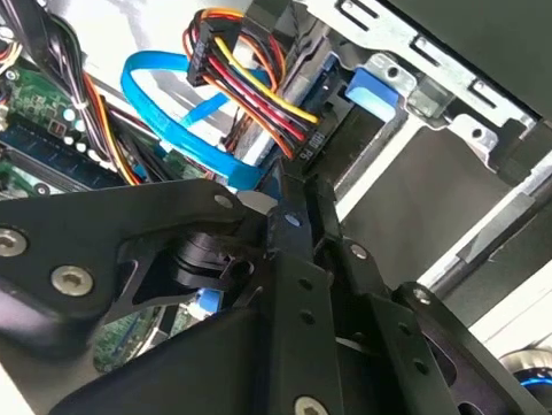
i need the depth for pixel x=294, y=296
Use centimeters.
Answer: Looks like 8.8 cm.
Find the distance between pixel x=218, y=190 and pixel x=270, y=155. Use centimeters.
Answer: It comes to 5.6 cm.
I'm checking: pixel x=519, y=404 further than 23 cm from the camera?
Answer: No.
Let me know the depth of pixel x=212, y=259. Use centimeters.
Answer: Roughly 11.2 cm.
